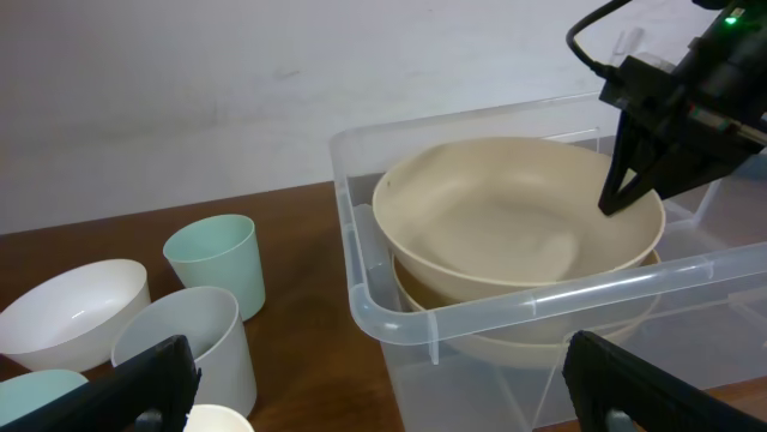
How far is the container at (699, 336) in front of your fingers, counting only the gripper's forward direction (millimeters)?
90 millimeters.
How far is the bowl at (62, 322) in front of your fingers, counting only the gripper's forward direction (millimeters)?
218 millimeters.
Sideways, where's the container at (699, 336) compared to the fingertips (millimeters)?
Right 173 millimeters.
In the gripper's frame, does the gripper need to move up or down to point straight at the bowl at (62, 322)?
Down.
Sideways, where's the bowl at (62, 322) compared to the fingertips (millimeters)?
Left 312 millimeters.
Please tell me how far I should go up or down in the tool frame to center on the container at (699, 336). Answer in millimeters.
Down 79 millimeters.
